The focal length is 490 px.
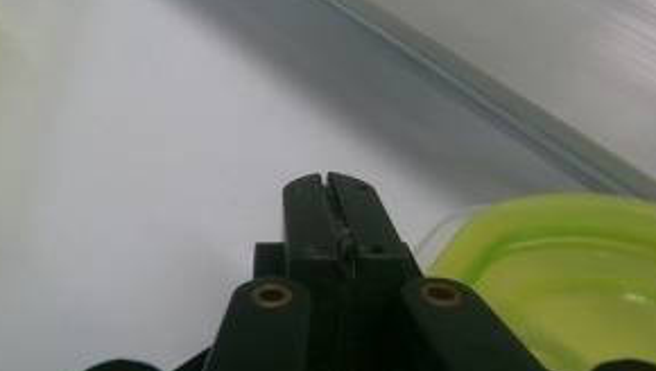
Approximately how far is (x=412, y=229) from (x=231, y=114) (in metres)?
0.081

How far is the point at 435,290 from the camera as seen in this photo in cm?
7.5

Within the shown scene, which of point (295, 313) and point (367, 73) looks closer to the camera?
point (295, 313)

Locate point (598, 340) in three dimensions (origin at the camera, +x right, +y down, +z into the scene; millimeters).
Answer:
(81, 47, 155)

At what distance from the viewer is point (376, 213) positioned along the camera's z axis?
0.308 ft

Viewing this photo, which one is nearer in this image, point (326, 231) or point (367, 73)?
point (326, 231)

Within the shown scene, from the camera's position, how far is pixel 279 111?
190mm

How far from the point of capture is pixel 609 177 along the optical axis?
177 mm

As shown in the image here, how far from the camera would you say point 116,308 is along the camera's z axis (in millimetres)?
154

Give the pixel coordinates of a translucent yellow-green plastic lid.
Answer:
(620, 290)

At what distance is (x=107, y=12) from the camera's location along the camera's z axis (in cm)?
21.0

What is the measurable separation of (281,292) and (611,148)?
5.67 inches

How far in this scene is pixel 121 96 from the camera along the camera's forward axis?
19.0 centimetres

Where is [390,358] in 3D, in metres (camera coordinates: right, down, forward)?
(0.010, 0.027, 0.078)

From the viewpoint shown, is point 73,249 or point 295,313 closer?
point 295,313

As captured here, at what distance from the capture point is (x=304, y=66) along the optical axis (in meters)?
0.200

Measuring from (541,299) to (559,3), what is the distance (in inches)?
4.59

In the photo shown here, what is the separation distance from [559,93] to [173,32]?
0.503 ft
